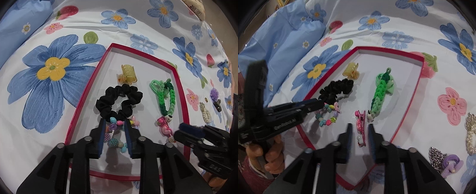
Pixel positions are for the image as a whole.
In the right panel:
Question: Camera distance of the spot at pixel (285, 122)?
Answer: Roughly 7.9cm.

Question: Camera distance of the pink hair clip at (361, 128)?
Answer: Roughly 13.5cm.

Question: Camera distance of the black scrunchie at (336, 89)?
Answer: Roughly 18.1cm.

Question: Camera distance of the spot at pixel (344, 139)?
Answer: Roughly 8.7cm.

Question: Camera distance of the spot at pixel (321, 131)?
Answer: Roughly 16.8cm.

